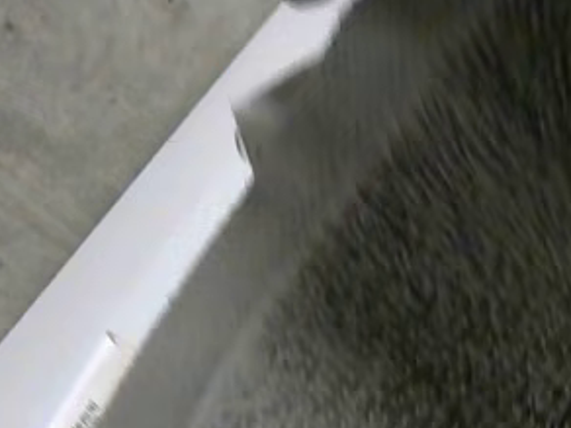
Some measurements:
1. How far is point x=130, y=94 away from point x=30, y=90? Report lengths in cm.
7.9
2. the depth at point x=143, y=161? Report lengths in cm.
69.3
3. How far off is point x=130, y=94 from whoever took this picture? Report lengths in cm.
68.6
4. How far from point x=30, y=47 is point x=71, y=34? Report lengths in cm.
3.4
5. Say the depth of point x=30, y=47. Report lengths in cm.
64.6
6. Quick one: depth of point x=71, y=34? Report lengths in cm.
66.0
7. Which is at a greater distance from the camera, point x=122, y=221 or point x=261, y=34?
point x=261, y=34
